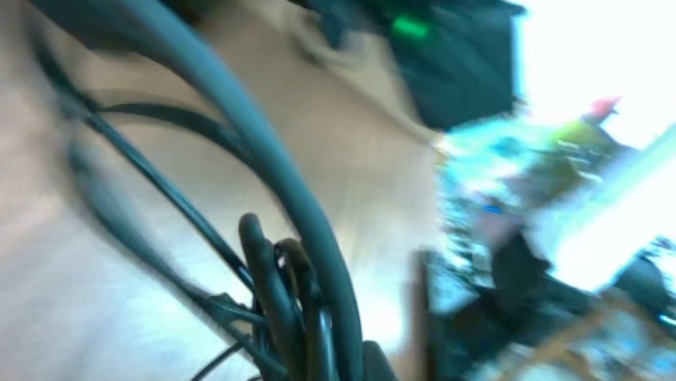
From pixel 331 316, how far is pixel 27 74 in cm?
42.6

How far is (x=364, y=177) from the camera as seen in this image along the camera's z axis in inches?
25.21

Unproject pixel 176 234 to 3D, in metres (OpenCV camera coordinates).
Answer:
(-0.135, 0.037, 0.365)

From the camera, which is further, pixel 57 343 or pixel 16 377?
pixel 57 343

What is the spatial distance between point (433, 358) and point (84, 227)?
338mm

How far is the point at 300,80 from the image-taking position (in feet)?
2.411

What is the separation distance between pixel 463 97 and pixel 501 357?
0.308m

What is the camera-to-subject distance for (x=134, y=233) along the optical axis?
34.2 centimetres

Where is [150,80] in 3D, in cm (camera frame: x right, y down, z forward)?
(-20.5, -12.0, 48.5)

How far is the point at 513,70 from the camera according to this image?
228 millimetres

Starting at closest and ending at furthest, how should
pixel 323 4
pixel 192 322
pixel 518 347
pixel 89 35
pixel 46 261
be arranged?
pixel 89 35
pixel 323 4
pixel 46 261
pixel 192 322
pixel 518 347

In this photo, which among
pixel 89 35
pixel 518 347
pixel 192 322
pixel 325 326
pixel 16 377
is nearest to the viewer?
pixel 325 326

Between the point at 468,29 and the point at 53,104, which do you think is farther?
the point at 53,104

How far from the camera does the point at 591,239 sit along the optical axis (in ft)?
1.115

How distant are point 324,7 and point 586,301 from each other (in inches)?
13.05

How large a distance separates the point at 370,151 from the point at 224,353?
45.5cm

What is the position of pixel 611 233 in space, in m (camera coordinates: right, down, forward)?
(0.213, 0.033, 0.333)

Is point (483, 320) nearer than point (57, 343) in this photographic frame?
No

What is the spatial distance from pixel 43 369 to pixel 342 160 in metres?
0.451

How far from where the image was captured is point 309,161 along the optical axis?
576mm

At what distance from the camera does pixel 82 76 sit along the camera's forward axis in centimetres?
42.6

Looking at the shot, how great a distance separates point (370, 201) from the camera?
0.602 metres

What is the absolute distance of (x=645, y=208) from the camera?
1.049 ft
